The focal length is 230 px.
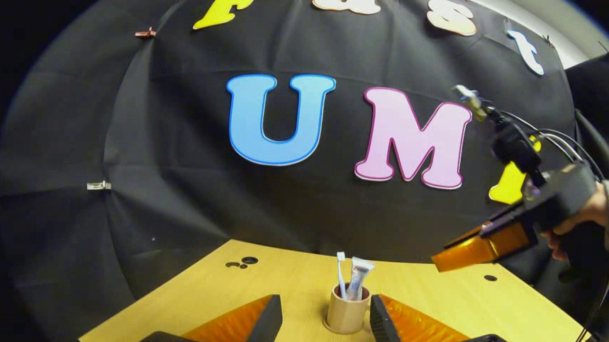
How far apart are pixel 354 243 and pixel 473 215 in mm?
445

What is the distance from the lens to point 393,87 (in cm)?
61.3

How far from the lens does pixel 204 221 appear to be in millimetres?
767

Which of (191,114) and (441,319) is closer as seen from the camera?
(441,319)

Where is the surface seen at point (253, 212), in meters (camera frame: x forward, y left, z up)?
(0.769, 0.181, -0.162)

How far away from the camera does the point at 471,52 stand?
1.746 feet

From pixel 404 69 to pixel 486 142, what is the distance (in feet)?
1.272

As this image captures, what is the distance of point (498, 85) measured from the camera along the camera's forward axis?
52.4 cm

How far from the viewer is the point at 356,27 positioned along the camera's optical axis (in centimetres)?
60.0

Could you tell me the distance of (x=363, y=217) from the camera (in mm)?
690

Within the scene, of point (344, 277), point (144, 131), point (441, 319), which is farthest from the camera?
point (144, 131)

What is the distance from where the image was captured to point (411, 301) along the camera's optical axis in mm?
455

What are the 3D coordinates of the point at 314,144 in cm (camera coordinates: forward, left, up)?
(66.8, -2.8, 8.9)

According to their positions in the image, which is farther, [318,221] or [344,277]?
[318,221]

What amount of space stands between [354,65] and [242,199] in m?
0.616

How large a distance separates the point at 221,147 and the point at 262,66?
0.324 metres

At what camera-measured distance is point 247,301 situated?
44.9cm

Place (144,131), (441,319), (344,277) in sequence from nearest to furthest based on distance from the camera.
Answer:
(441,319) → (344,277) → (144,131)

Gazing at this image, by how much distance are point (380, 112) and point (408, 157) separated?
0.173 metres

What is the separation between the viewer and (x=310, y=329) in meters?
0.366

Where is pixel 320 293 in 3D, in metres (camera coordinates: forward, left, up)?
(0.515, -0.036, -0.364)

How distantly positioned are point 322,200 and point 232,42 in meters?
0.703

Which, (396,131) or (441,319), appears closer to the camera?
(441,319)
